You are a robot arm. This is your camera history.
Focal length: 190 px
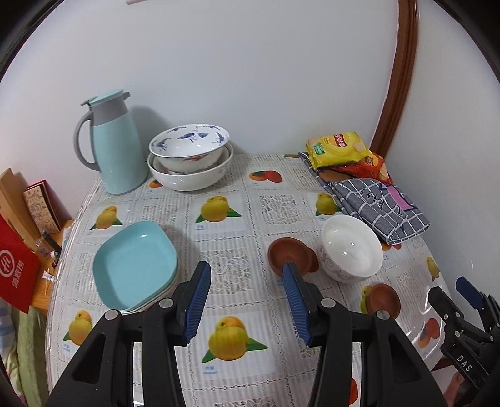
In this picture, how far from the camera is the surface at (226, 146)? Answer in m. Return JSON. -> {"result_m": 0.442}
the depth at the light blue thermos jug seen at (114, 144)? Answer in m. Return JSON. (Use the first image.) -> {"result_m": 0.313}
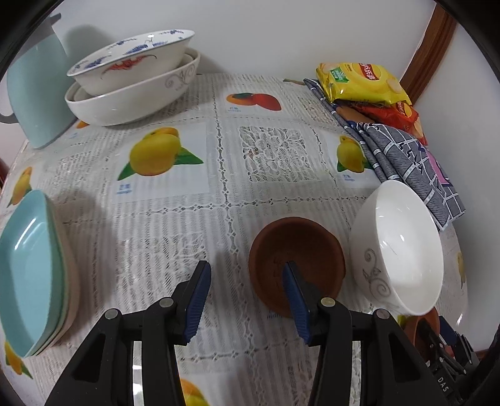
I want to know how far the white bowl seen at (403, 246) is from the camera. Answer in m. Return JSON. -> {"result_m": 0.157}
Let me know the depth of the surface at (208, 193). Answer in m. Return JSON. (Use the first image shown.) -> {"result_m": 0.410}
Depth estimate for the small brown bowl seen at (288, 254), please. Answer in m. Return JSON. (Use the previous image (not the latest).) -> {"result_m": 0.309}
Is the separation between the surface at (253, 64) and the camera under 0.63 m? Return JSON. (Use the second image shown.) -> {"result": true}
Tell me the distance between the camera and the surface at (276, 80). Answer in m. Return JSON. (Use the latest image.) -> {"result_m": 0.307}
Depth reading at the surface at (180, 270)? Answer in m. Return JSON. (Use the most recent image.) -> {"result_m": 0.135}
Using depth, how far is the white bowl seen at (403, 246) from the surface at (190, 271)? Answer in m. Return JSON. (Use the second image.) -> {"result_m": 0.213}
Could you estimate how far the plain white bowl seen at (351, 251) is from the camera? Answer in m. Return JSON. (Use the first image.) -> {"result_m": 0.318}
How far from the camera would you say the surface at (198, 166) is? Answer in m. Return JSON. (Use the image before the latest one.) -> {"result_m": 0.367}
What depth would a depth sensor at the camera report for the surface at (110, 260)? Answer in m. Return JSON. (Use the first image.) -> {"result_m": 0.264}
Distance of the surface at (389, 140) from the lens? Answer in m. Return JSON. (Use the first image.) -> {"result_m": 0.548}
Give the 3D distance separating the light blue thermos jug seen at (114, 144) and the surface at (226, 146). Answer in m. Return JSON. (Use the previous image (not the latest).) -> {"result_m": 0.263}
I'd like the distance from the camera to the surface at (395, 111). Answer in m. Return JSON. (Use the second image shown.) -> {"result_m": 0.261}
